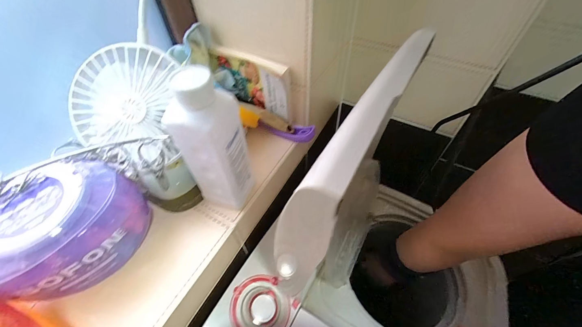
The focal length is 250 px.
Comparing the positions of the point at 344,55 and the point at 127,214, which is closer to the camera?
the point at 127,214

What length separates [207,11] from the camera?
39.9 cm

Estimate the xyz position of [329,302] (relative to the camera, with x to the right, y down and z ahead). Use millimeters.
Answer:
(63, 230, 418)

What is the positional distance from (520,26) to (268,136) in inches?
15.89

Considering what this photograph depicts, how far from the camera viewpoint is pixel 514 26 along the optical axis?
1.180 feet

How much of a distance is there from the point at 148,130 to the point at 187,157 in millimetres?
66

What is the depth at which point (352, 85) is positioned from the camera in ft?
1.857

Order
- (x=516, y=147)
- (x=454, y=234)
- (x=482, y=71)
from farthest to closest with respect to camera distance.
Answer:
(x=482, y=71)
(x=454, y=234)
(x=516, y=147)

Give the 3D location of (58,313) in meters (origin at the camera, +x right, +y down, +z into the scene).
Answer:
(-0.263, 0.170, 0.285)

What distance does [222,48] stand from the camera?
1.375 ft

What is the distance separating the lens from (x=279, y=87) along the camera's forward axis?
392 millimetres

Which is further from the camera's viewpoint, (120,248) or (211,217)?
(211,217)

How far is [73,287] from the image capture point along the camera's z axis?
0.920ft

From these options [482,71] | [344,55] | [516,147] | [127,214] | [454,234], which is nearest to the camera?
[516,147]

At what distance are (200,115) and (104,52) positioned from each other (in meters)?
0.174

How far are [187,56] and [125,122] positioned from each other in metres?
0.162

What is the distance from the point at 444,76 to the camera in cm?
44.4

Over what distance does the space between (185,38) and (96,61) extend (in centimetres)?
13.4

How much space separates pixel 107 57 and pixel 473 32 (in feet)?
1.664

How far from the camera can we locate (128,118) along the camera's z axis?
0.307 metres

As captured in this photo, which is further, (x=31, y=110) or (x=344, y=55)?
(x=344, y=55)

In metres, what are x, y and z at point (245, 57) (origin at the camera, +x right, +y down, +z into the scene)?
(-0.073, -0.172, 0.408)

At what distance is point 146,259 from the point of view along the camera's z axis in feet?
1.129
